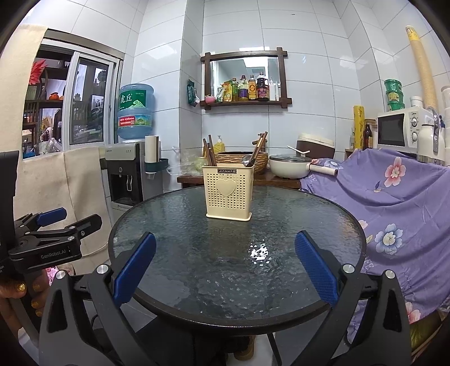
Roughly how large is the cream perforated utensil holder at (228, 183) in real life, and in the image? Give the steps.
Real span ≈ 16.2 cm
Edge pixels: (228, 163), (228, 219)
Span in the image = 219 − 163 = 56 px
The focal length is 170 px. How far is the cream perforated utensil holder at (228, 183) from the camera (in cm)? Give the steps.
Depth = focal length × real span / span in the image = 170 × 16.2 / 56 = 49.2 cm
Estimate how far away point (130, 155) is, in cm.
93.7
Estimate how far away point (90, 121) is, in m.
0.925
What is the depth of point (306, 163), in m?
0.941
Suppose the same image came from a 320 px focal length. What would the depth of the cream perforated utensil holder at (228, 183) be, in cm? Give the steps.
Depth = focal length × real span / span in the image = 320 × 16.2 / 56 = 92.6 cm
